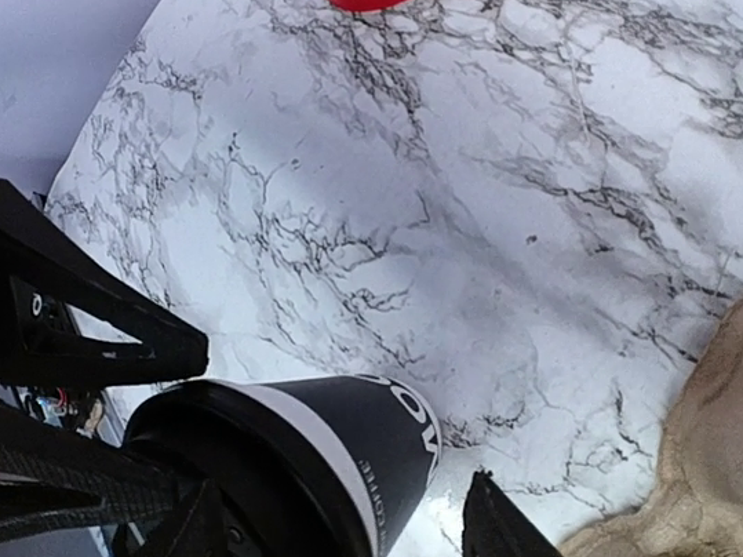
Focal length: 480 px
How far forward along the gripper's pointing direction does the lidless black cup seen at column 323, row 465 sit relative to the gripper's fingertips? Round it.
1 cm
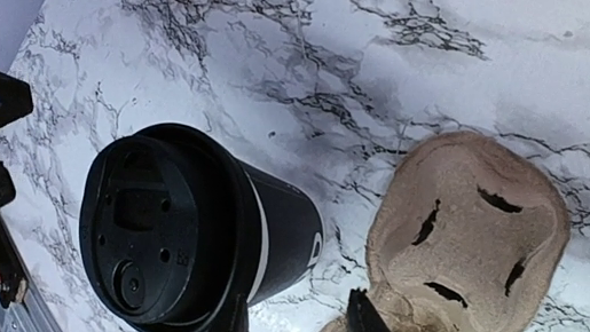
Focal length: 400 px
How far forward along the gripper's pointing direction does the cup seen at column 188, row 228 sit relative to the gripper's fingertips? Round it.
3 cm
